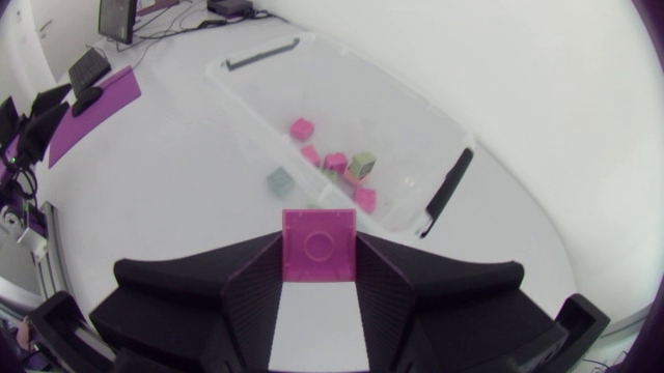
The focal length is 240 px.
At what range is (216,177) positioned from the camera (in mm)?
352

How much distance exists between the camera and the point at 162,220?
296 mm

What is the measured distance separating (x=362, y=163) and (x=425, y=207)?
0.180m

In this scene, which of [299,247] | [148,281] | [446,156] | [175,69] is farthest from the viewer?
[175,69]

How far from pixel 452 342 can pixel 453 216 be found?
0.406m

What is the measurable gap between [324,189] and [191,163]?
29.6 centimetres

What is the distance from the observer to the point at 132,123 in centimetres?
39.0

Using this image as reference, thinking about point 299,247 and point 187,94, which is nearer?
point 299,247

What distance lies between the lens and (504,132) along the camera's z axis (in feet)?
1.435

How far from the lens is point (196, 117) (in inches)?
16.47

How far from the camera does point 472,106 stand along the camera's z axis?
474mm

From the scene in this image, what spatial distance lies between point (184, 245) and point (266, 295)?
285mm

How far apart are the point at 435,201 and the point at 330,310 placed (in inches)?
7.90

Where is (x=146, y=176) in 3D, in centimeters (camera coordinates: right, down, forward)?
(-30.8, 0.4, 33.1)

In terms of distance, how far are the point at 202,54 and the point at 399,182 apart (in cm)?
62.9

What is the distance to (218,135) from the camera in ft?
1.313

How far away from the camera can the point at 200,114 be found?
0.424 meters

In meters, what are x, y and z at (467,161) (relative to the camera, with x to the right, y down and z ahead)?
(0.139, -0.013, 0.197)

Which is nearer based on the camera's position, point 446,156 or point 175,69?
point 446,156

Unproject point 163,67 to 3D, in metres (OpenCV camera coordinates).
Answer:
(-0.457, -0.307, 0.513)

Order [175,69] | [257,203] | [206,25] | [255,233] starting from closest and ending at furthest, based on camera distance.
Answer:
[255,233] → [257,203] → [175,69] → [206,25]

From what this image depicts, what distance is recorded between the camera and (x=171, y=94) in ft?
1.481

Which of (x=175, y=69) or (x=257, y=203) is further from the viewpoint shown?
(x=175, y=69)
